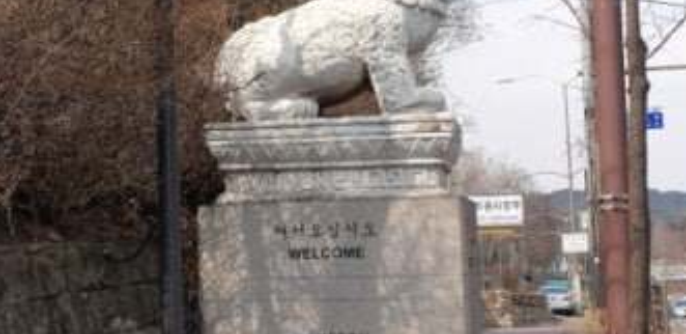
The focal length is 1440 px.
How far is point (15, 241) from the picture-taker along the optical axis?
832 centimetres

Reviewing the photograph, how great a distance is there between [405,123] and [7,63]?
4306 mm

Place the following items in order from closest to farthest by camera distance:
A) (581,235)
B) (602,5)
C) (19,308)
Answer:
(19,308) → (602,5) → (581,235)

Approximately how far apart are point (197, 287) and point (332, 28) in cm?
256

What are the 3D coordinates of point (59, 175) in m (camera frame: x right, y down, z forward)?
(-1.83, 0.05, 9.15)

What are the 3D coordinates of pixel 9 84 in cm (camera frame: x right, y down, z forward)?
(-169, -42, 716)

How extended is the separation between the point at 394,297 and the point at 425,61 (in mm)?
12513

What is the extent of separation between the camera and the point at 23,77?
731cm

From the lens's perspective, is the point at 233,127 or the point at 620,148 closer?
the point at 233,127

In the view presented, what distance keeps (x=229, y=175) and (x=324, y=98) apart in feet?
3.25

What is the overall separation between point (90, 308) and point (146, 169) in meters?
1.77

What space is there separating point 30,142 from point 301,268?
320cm

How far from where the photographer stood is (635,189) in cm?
1728

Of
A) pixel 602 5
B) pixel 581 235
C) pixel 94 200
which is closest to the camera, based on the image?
pixel 94 200

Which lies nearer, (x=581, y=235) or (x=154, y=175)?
(x=154, y=175)

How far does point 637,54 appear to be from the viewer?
1751cm

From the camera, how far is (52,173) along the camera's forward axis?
9.05 meters

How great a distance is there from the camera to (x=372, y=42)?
36.0ft

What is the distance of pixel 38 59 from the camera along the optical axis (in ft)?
24.3

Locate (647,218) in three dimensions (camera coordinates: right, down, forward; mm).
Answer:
(3578, 609, 17292)

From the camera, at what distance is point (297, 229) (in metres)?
10.9

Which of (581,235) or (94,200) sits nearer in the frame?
(94,200)

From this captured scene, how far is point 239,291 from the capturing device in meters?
11.0
